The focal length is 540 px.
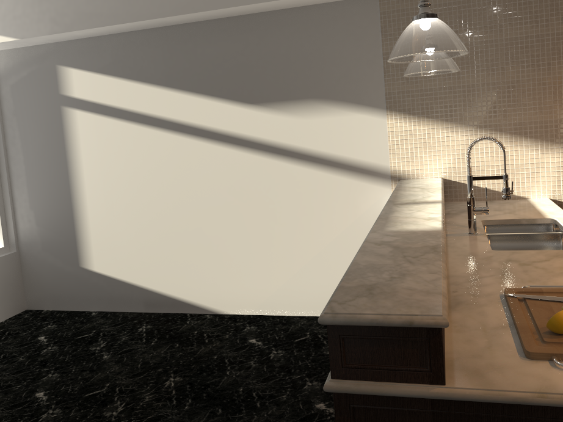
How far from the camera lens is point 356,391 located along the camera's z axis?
143cm

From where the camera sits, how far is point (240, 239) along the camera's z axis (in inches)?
180

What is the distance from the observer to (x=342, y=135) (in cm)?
418

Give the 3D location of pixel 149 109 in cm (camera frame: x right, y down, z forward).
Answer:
(-114, -88, 461)

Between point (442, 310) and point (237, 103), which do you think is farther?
point (237, 103)

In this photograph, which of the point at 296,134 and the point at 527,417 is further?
the point at 296,134

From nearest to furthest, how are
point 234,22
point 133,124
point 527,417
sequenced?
1. point 527,417
2. point 234,22
3. point 133,124

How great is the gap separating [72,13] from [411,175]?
303 cm

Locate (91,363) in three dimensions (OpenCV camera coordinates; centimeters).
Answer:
(-136, 109, 396)

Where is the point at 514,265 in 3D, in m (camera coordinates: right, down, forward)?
(0.99, 0.23, 2.32)

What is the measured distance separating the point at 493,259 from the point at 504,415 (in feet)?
3.89

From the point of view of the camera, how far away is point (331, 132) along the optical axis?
420 cm

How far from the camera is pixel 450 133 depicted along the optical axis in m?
3.95

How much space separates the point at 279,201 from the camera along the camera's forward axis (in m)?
4.42

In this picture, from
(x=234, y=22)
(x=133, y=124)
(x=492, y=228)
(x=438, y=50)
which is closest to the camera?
(x=438, y=50)

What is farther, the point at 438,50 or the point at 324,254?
the point at 324,254

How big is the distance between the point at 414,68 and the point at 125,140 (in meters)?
2.76

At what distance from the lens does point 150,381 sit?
361cm

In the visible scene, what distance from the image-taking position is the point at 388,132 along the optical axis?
4071 mm

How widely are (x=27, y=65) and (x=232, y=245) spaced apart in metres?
2.54

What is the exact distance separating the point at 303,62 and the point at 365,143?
2.63 feet

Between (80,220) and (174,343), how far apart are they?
1.60 meters

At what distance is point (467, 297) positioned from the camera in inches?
78.3
